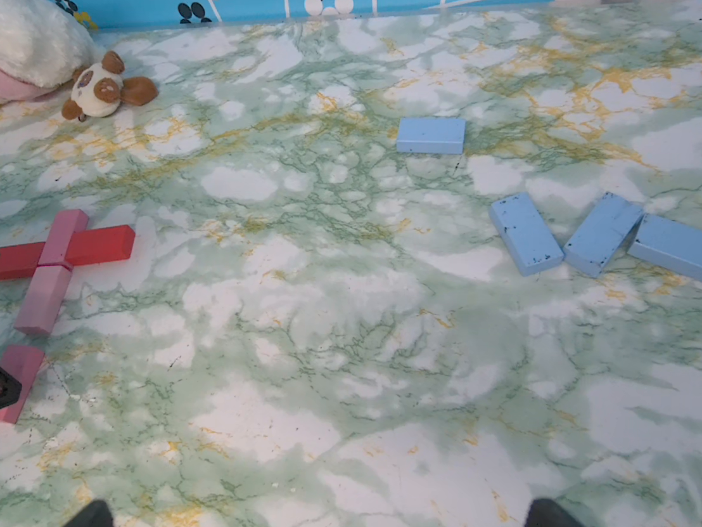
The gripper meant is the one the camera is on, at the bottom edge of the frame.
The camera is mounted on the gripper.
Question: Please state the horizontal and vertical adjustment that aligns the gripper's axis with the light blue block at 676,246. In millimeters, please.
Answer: Right: 257 mm and down: 26 mm

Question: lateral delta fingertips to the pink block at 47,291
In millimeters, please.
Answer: Left: 249 mm

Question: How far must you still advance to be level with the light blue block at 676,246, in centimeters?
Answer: 21.9 cm

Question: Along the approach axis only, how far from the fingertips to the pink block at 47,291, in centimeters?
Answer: 28.8 cm

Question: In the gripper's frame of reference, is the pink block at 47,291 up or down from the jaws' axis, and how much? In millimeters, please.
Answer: Down: 97 mm

